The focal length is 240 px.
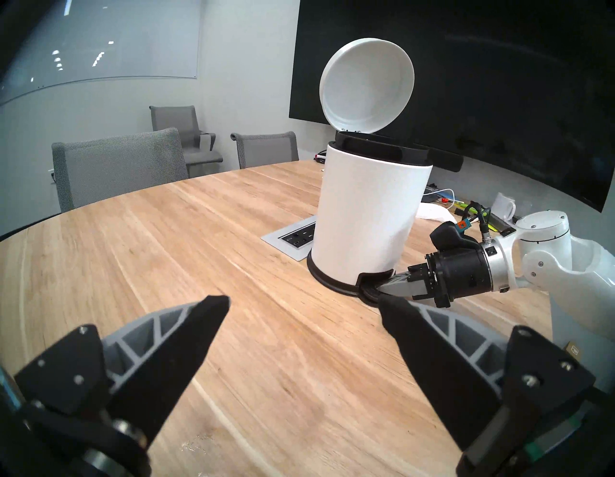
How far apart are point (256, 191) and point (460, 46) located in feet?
3.278

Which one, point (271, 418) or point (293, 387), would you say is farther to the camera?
point (293, 387)

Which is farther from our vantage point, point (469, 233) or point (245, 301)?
point (469, 233)

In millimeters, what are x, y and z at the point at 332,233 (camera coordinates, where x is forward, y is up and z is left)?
(386, 6, -43)

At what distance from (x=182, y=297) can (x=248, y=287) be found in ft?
0.348

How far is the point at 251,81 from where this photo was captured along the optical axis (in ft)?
5.591

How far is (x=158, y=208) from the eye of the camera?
605mm

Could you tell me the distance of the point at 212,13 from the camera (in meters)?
1.725

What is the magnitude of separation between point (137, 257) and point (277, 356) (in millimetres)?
338

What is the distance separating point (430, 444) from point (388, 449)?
50 mm

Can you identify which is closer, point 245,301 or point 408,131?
point 245,301

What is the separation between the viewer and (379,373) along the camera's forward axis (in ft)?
0.936

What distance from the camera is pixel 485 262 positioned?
29.1cm

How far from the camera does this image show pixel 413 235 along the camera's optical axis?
649 millimetres

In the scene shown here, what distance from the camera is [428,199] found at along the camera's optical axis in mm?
942

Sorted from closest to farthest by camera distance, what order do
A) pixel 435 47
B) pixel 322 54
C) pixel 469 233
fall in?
pixel 469 233 < pixel 435 47 < pixel 322 54

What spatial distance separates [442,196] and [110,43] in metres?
2.689

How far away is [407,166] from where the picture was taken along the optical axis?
0.300m

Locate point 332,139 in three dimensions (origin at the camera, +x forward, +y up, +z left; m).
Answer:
(1.438, 0.614, -0.166)

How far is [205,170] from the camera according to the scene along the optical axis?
247.8 centimetres

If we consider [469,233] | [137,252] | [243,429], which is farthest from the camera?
[469,233]

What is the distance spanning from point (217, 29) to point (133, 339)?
2.627 meters

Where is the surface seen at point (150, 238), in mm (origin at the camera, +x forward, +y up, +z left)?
(480, -4, 340)
